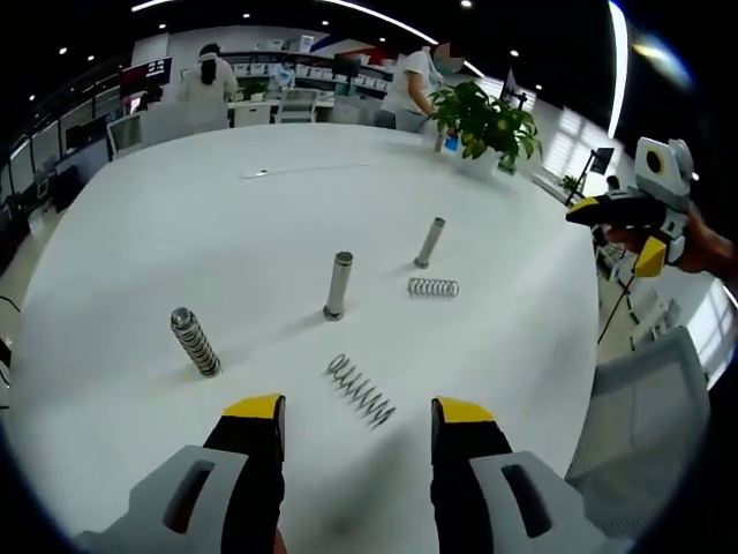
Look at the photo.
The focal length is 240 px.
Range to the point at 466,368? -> 0.179 m
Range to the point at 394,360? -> 0.174 m
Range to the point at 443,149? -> 1.003 m
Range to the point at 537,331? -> 0.229 m
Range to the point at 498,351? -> 0.198 m
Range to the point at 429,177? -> 0.540 m
